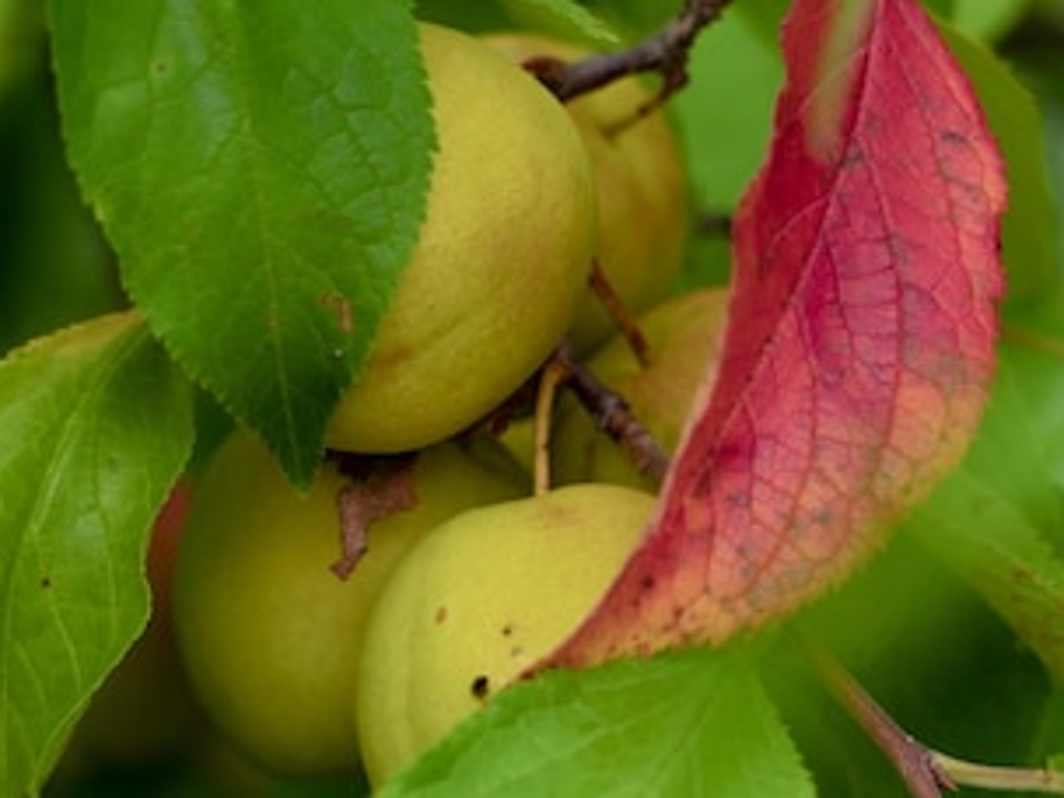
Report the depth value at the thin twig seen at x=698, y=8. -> 40.5 centimetres from the camera.
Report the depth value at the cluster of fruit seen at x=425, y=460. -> 40.3 centimetres from the camera.
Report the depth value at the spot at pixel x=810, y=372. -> 35.6 centimetres from the camera.
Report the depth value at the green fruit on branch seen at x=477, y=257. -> 37.9 centimetres from the camera.
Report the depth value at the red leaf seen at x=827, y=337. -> 35.8 centimetres from the camera.
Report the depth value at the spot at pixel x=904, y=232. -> 36.3 centimetres from the camera.
